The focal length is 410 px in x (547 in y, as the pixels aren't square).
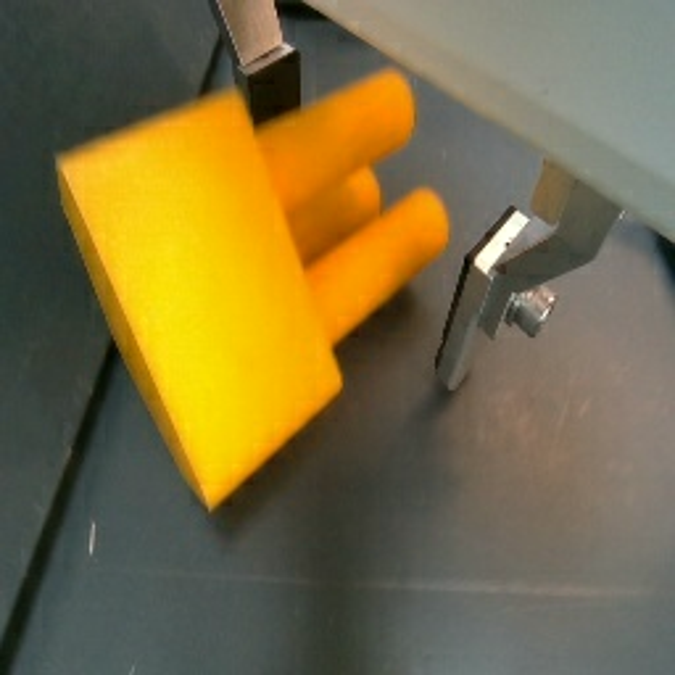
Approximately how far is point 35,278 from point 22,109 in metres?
0.04

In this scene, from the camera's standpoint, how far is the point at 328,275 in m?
0.12

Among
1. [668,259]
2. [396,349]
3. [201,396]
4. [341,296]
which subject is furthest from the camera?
[668,259]

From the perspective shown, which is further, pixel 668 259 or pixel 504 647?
pixel 668 259

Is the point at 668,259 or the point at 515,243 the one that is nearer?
the point at 515,243

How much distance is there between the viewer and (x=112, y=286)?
82 mm

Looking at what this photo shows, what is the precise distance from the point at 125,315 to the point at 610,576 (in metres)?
0.13

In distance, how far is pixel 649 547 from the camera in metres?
0.11

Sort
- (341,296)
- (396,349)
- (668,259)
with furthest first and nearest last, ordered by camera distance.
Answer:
(668,259), (396,349), (341,296)

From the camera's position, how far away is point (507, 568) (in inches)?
4.37

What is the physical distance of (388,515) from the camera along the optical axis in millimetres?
117

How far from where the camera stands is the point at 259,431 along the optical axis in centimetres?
9.7

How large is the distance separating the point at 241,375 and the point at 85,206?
40mm

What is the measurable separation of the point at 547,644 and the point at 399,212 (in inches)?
3.89

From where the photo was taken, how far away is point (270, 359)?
0.323 feet

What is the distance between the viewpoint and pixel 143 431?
0.13 metres

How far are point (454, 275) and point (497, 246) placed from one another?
54 mm

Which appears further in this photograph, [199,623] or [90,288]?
[90,288]

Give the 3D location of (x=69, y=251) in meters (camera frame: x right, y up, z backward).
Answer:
(-0.083, 0.021, -0.131)

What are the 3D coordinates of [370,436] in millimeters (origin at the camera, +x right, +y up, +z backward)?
(13, -22, -128)

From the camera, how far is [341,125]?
0.388 feet

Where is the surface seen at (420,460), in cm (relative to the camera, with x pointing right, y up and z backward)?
(2.8, -2.7, -12.5)

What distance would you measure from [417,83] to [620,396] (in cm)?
15.8
